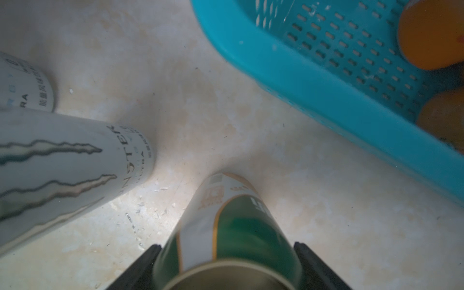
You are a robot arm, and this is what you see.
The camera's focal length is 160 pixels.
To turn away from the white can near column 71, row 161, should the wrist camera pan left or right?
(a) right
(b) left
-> a
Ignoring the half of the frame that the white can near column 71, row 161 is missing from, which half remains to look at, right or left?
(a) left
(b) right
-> a
